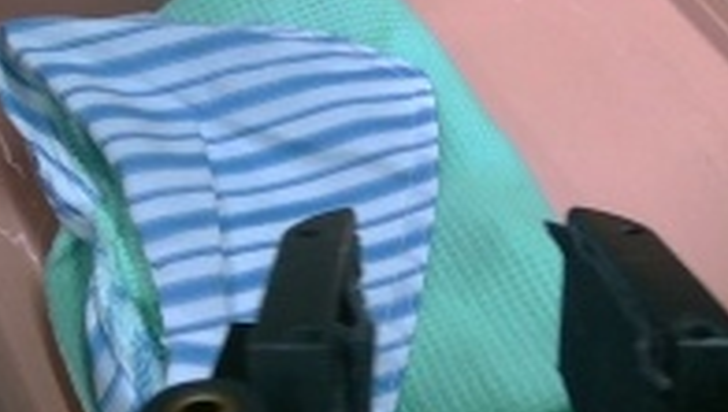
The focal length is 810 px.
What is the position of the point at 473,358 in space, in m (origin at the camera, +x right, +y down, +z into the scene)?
(0.025, 0.034, 0.181)

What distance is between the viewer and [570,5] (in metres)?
0.265

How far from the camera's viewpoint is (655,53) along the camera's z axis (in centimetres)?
25.7

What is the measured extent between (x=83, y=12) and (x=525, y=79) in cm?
13.2

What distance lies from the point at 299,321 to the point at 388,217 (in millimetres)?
124

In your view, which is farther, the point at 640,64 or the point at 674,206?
the point at 640,64

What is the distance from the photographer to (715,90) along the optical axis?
0.252m

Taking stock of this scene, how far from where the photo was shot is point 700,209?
231mm

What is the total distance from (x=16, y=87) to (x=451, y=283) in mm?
116

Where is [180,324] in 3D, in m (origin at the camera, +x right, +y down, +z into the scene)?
(-0.039, 0.026, 0.175)

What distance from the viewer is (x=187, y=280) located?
0.583ft

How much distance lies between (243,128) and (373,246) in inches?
1.75

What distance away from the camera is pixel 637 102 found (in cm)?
24.8

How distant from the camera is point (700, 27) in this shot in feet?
0.862

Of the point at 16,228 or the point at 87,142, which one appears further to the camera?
the point at 16,228

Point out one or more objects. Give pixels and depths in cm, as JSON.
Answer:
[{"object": "green waffle cloth", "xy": [481, 276], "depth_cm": 19.1}]

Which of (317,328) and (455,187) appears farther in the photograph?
(455,187)

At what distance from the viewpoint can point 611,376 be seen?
0.269 ft
